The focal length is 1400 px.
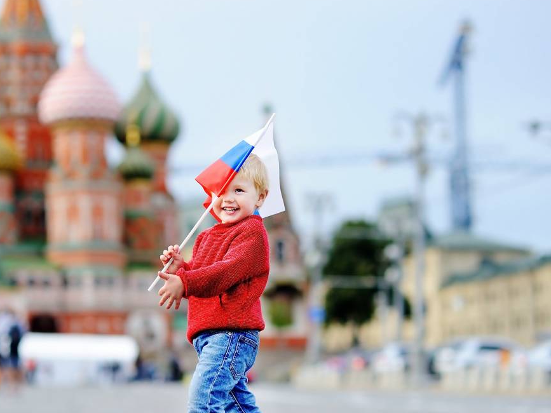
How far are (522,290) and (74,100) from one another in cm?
2713

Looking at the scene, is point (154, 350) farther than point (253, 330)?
Yes

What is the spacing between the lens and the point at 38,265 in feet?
249

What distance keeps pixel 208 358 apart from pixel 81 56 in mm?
75038

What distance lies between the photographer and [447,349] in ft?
151

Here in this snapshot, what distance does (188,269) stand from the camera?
18.6ft

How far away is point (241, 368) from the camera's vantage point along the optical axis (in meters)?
5.65

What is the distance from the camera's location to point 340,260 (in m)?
79.6

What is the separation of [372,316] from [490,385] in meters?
47.0

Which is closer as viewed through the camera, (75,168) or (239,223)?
(239,223)

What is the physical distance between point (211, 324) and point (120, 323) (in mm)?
71157

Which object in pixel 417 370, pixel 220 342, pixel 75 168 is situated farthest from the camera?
pixel 75 168

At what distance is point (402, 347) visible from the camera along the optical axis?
167 ft

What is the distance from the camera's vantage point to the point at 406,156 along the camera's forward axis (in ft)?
137

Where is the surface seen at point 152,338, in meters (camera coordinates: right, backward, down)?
(-6.79, -77.42, 7.34)

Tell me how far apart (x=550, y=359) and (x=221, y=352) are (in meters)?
30.5

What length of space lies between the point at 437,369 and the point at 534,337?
1251 inches

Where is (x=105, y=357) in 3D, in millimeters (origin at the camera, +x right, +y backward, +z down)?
(-7279, -59715, 6452)

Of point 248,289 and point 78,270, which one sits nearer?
point 248,289

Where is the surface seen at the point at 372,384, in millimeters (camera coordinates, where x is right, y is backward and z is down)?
(2984, -43093, 5453)

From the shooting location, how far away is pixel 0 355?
24.0 metres

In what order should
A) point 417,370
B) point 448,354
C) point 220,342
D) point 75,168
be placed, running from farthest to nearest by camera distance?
point 75,168 > point 448,354 > point 417,370 > point 220,342

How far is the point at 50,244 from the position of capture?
77.1 metres
